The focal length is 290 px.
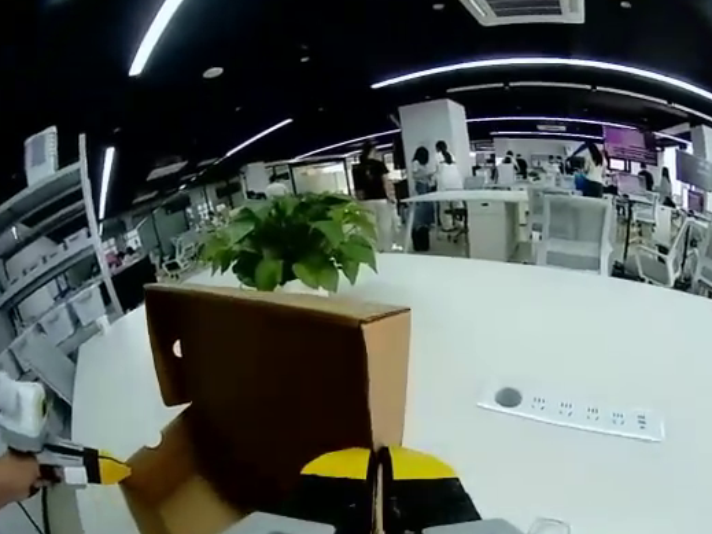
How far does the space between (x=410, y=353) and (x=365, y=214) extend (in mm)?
302

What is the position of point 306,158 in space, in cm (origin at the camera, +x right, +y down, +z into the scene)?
(-109.9, -240.7, 601.9)

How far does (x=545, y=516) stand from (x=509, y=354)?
0.290 m

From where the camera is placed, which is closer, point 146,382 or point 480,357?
point 480,357

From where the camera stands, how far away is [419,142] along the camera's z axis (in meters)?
5.226

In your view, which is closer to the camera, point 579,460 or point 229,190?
point 579,460

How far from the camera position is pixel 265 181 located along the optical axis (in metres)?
6.090

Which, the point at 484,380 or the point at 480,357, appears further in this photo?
the point at 480,357

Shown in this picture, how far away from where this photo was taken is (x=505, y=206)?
2700 millimetres

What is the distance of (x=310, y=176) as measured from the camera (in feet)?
19.999

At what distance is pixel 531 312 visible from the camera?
0.532m

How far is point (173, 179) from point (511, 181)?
6.827m

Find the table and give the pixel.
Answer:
(586, 328)

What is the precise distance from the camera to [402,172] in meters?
5.724

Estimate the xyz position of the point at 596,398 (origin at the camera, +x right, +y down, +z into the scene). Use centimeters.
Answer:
(34.0, 17.3, 27.2)

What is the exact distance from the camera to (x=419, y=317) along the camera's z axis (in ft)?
1.964

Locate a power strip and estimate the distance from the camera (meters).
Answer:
(572, 409), 0.273 meters

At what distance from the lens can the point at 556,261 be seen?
1521mm

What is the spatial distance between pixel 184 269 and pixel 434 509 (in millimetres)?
5469
